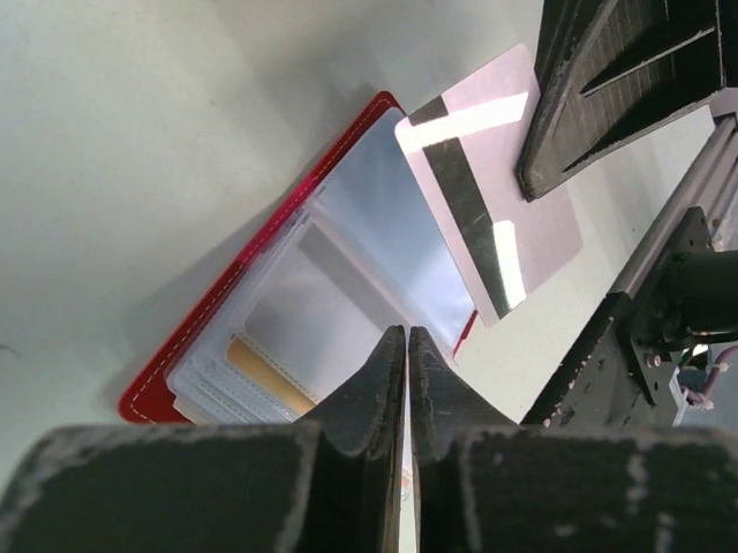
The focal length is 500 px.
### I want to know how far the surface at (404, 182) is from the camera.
Approx. 20.7 centimeters

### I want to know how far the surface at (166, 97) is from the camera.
Approx. 16.3 centimeters

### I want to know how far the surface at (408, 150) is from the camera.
Approx. 14.5 centimeters

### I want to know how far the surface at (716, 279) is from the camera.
Approx. 33.9 centimeters

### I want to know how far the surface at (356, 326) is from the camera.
Approx. 17.9 centimeters

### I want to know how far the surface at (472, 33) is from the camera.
Approx. 26.1 centimeters

